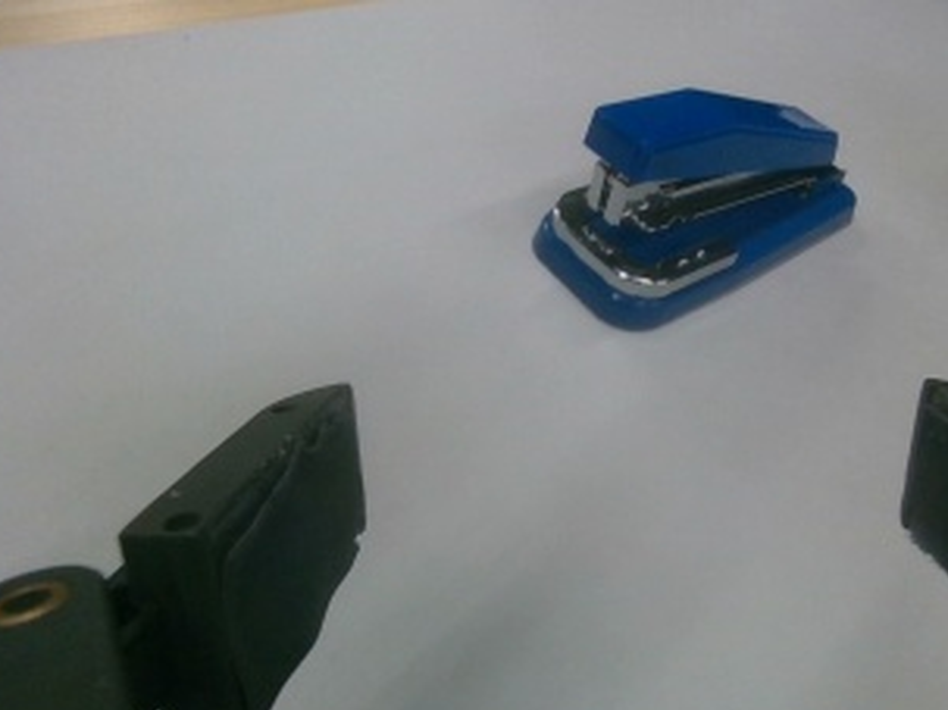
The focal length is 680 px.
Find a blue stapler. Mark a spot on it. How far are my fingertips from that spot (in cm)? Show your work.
Where the fingertips would meet: pixel (624, 420), depth: about 11.4 cm
Blue stapler: pixel (714, 192), depth: about 23.2 cm
Forward = object depth - fingertip depth = 23.2 - 11.4 = 11.8 cm
Right of the fingertips: about 4.1 cm
Down from the fingertips: about -7.0 cm
Distance = sqrt(forward^2 + right^2 + down^2) = sqrt(11.8^2 + 4.1^2 + (-7.0)^2) = 14.3 cm
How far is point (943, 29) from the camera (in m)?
0.45
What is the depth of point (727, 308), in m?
0.23
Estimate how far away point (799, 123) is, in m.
0.24
